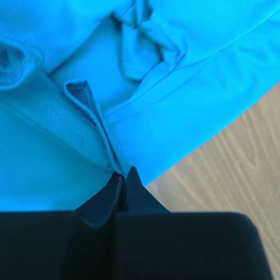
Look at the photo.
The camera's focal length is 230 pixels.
Which is the far one, pixel (171,136) or pixel (16,127)?
pixel (171,136)
depth of pixel (97,161)
16.1 cm
Tell me if pixel (264,228) is farther away than the teal cloth near (6,151). Write 1 for yes and 0 for no.
1
Straight-line distance, pixel (250,123) to the teal cloth near (6,151)?
22.5 cm
Give me the depth of pixel (103,129).
15.5 cm
what is distance of pixel (128,138) to the camera
20.0 cm
Estimate the distance between the camera and pixel (250,123).
24.0 cm
Between pixel (171,136) and pixel (97,161), what's the distance?
8.0 cm
